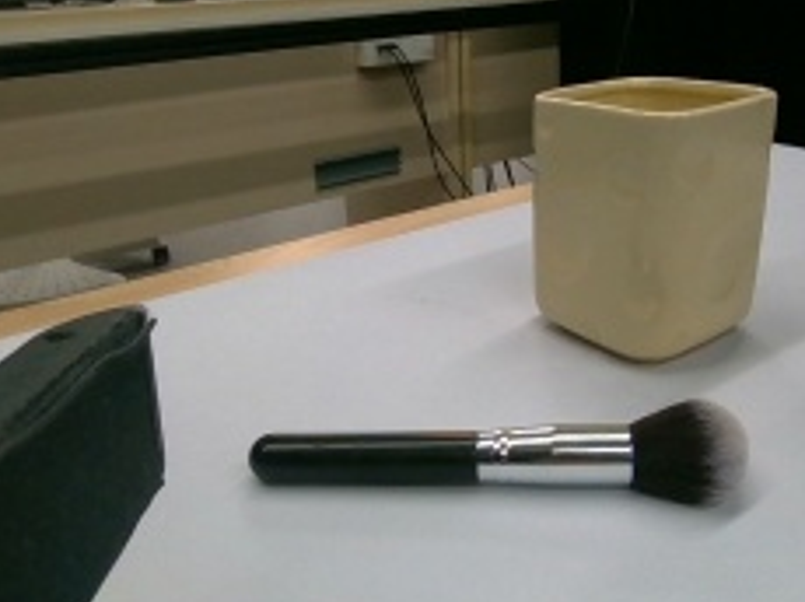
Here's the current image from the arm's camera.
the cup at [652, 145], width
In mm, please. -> Best guess: 97 millimetres.
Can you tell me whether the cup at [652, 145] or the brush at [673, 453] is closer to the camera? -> I'd say the brush.
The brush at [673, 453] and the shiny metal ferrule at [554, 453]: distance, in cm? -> I get 3.8 centimetres.
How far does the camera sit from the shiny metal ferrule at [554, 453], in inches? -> Somewhere near 9.8 inches.
